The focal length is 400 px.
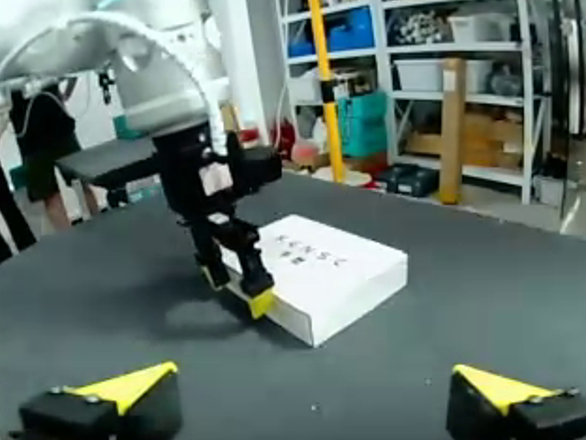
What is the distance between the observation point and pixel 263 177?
0.371 m

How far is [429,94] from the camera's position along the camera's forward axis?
2623mm

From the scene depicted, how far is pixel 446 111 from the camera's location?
7.904ft

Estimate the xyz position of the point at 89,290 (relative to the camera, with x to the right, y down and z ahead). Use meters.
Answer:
(-0.313, 0.107, 0.540)

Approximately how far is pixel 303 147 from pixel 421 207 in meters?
2.995

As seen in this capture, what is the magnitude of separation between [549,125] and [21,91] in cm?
342.6

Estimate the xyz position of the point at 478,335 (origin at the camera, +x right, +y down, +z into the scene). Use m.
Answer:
(0.179, 0.113, 0.342)

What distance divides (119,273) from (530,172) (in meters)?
2.522

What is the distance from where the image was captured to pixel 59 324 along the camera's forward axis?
1.508ft

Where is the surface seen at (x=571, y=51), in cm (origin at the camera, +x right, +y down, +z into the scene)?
(187.4, -114.7, 199.5)

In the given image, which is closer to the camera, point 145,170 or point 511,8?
point 145,170

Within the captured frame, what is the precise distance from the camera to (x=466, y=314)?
0.375 metres

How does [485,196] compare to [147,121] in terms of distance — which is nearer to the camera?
[147,121]

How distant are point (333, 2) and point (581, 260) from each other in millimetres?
3319

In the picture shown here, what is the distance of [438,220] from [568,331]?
0.995 ft

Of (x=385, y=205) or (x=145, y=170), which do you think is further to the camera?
(x=145, y=170)

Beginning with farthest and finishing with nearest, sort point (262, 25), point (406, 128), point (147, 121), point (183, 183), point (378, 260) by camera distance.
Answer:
point (262, 25) > point (406, 128) > point (378, 260) > point (183, 183) > point (147, 121)

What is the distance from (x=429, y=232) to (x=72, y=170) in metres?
1.658

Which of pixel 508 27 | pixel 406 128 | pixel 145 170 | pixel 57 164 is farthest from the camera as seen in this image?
pixel 406 128

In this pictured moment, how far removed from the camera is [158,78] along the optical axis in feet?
0.928

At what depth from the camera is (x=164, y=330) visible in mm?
430

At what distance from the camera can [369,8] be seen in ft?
9.075

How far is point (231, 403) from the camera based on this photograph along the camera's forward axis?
31.6cm
